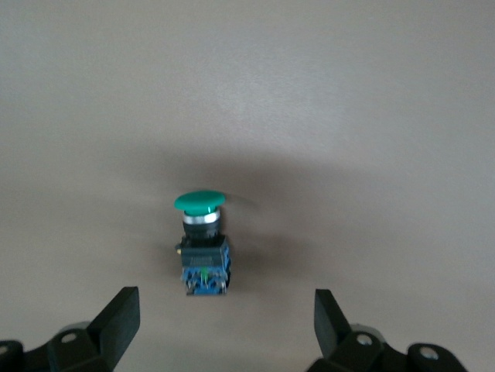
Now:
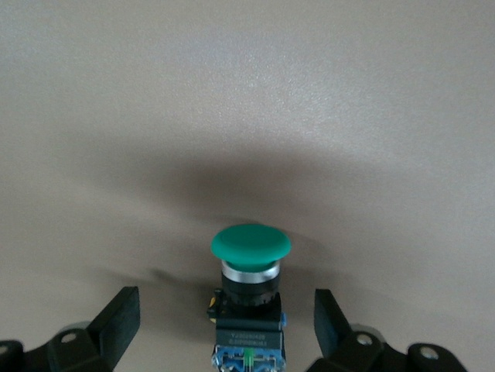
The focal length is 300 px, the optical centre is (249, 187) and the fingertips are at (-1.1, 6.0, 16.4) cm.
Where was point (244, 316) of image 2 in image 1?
[197, 246]
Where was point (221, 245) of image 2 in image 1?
[181, 201]
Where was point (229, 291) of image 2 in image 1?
[188, 231]
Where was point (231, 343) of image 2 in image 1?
[191, 264]
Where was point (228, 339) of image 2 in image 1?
[189, 262]
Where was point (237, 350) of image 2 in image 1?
[196, 270]
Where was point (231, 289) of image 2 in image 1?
[188, 229]
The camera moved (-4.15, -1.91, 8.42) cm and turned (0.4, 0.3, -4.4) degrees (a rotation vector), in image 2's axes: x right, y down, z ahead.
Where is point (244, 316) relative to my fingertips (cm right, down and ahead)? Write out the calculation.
Same point in image 1: (197, 246)
Lens distortion: small
Without the rotation = (197, 246) rotated by (-0.4, -0.3, 4.4) degrees = (191, 244)
Shift in y = 244 − 316 = -72 px
Pixels from centre = 244 − 187 = 57 px
Depth = (focal length × move down − pixels from centre × move ahead) ÷ shift = (300 × (-1.91) − 57 × 8.42) ÷ (-72) = (-573 − 479.94) ÷ (-72) = -1052.94 ÷ (-72) = 14.6 cm
Right of the camera = (x − centre x) × depth ÷ focal length = (244 − 249) × 14.6 ÷ 300 = -0.2 cm
Down from the camera = (y − centre y) × depth ÷ focal length = (316 − 187) × 14.6 ÷ 300 = 6.3 cm
Offset = (right, down, depth) − fingertips = (-0.2, 6.3, 14.6) − (-1.1, 6.0, 16.4) = (0.9, 0.3, -1.8) cm
Is that point where the fingertips would close? yes
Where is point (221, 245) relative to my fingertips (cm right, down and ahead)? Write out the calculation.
Same point in image 1: (181, 201)
Lens distortion: small
Without the rotation = (181, 201) rotated by (-0.4, -0.3, 4.4) degrees = (178, 198)
Shift in y = 198 − 245 = -47 px
Pixels from centre = 198 − 187 = 11 px
Depth = (focal length × move down − pixels from centre × move ahead) ÷ shift = (300 × (-1.91) − 11 × 8.42) ÷ (-47) = (-573 − 92.62) ÷ (-47) = -665.62 ÷ (-47) = 14.2 cm
Right of the camera = (x − centre x) × depth ÷ focal length = (221 − 249) × 14.2 ÷ 300 = -1.3 cm
Down from the camera = (y − centre y) × depth ÷ focal length = (245 − 187) × 14.2 ÷ 300 = 2.7 cm
Offset = (right, down, depth) − fingertips = (-1.3, 2.7, 14.2) − (-1.1, 6.0, 16.4) = (-0.2, -3.3, -2.2) cm
Is that point where the fingertips would close? no
